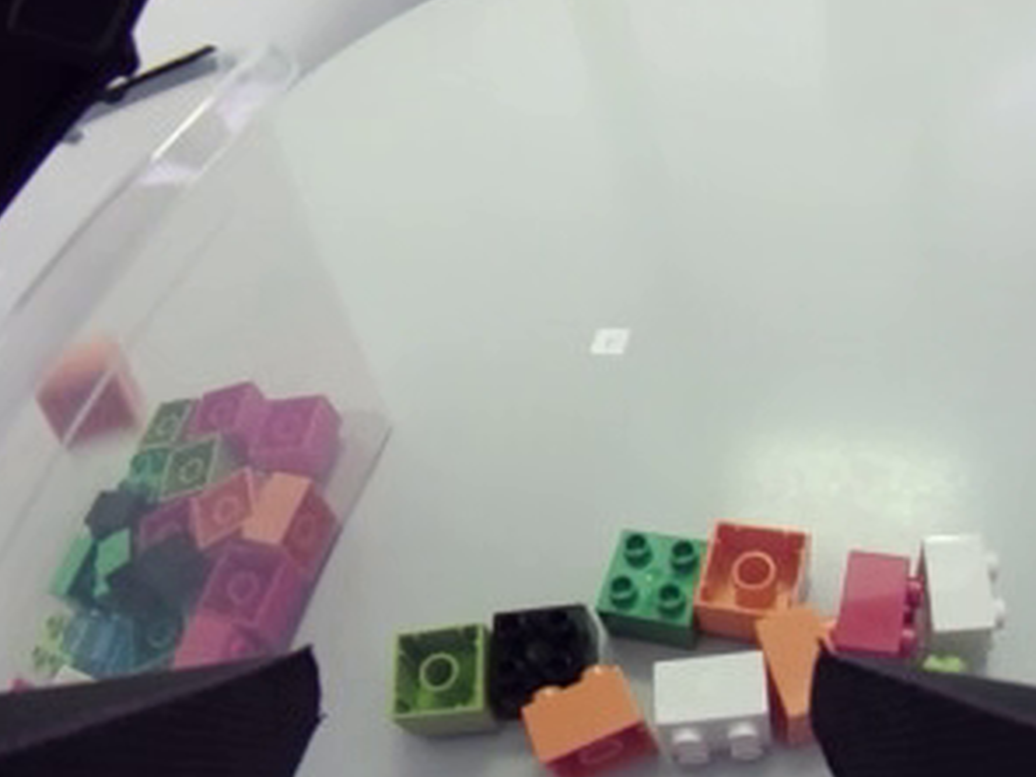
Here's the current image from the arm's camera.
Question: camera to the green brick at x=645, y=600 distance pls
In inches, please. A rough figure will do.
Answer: 10 inches

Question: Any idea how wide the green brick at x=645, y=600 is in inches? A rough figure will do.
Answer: 1 inch

